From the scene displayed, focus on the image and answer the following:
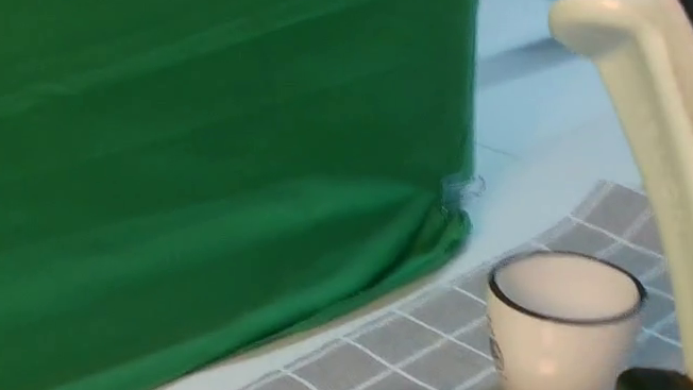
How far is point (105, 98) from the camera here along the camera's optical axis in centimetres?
45.1

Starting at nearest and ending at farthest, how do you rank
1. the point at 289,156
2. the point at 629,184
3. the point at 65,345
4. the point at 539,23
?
1. the point at 65,345
2. the point at 289,156
3. the point at 629,184
4. the point at 539,23

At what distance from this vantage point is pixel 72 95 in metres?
0.439

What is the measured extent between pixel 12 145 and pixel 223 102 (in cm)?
11.7

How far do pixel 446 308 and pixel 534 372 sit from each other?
123 millimetres

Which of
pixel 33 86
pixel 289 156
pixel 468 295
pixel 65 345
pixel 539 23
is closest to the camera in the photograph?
pixel 33 86

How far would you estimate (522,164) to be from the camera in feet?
2.653

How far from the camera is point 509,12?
1.290m

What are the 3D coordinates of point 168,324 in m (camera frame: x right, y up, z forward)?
(-0.097, -0.070, 0.518)

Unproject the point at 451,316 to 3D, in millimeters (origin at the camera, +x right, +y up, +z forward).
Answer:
(64, -75, 590)

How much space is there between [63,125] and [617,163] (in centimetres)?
51.2

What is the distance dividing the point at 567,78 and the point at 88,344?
681 mm

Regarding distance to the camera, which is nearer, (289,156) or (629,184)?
(289,156)

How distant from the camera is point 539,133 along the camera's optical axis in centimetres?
87.7

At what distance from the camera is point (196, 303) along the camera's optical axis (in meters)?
0.527

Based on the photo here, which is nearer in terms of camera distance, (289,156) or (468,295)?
(289,156)

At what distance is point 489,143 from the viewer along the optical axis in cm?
85.0

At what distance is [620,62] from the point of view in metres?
0.097

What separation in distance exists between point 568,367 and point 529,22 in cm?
83.6

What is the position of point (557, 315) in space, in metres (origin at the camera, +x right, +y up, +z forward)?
(0.106, -0.061, 0.486)

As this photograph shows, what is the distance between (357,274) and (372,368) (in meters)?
0.084

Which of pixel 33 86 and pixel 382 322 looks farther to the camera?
pixel 382 322

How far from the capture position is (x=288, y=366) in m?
0.538
